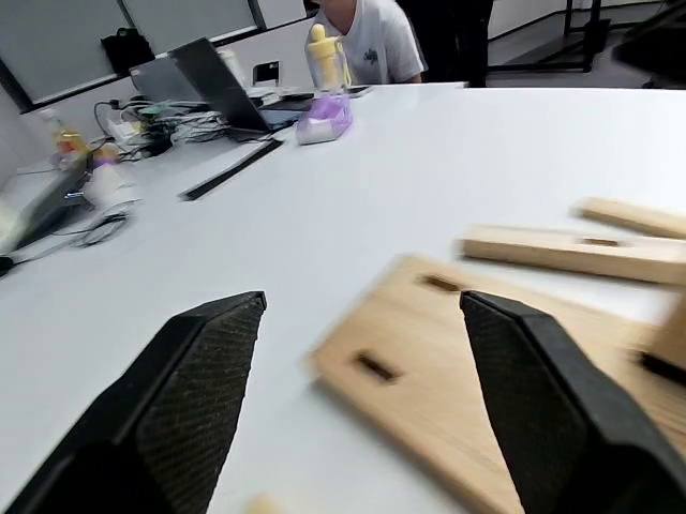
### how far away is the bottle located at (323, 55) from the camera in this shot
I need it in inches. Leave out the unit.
31.9

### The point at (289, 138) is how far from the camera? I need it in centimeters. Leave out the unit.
79.4

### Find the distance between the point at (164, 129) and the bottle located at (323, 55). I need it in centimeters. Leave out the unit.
64.4

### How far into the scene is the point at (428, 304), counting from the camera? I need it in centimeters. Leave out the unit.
24.9

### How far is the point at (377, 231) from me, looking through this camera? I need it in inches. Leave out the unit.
15.5

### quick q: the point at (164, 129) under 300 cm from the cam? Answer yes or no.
Yes

